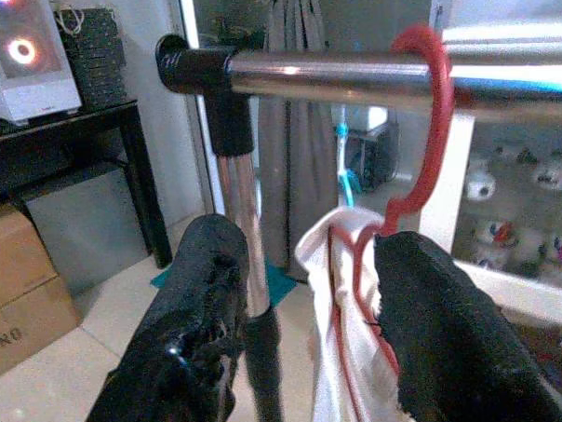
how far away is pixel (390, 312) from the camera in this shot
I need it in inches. ~3.4 in
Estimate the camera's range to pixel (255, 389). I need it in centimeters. ~30.2 cm
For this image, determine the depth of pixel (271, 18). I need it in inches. ~39.3 in
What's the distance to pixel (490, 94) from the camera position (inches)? ~4.5 in
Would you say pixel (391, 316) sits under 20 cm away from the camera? yes
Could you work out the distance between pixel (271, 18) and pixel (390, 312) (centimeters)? ~105.9 cm
